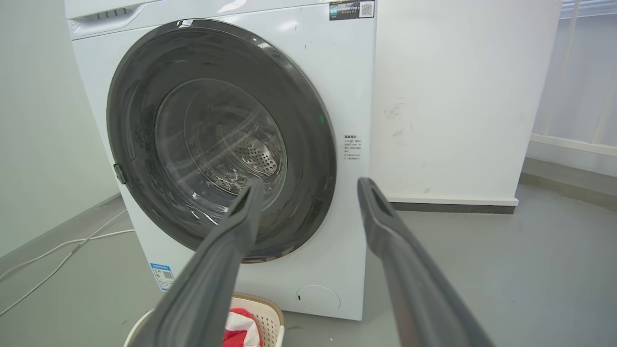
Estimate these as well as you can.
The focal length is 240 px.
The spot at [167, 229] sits 565 mm from the camera.
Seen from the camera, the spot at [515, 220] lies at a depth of 992 mm.
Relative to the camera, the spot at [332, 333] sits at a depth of 611 mm.
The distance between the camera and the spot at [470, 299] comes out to 668 mm.
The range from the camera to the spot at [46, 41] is 932 mm.
